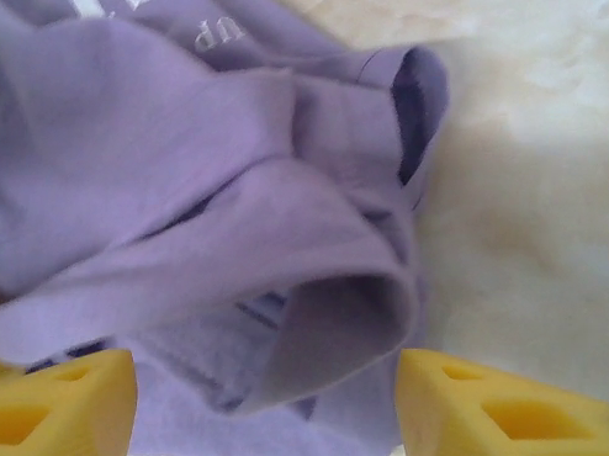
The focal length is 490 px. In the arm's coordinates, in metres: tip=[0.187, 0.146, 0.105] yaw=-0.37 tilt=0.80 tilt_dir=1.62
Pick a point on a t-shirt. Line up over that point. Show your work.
T-shirt: pixel (148, 160)
Going straight down, the gripper lands at: (319, 359)
Gap right in the picture ≈ -0.053 m
Gap up in the picture ≈ 0.060 m
Picture right, in the arm's axes = (cos(yaw), sin(yaw)) = (cos(-0.37), sin(-0.37)) = (0.932, -0.362)
Picture up, in the arm's axes = (-sin(yaw), cos(yaw)) = (0.362, 0.932)
Move = gap right × picture right + gap up × picture up = -0.053 × (0.932, -0.362) + 0.060 × (0.362, 0.932) = (-0.028, 0.075) m
Goal = tip + move = (0.187, 0.146) + (-0.028, 0.075) = (0.159, 0.221) m
Length of the move = √((-0.028)² + 0.075²) = 0.080 m
Lined up to begin with (within 0.02 m)? 0.080 ≥ 0.02, so no
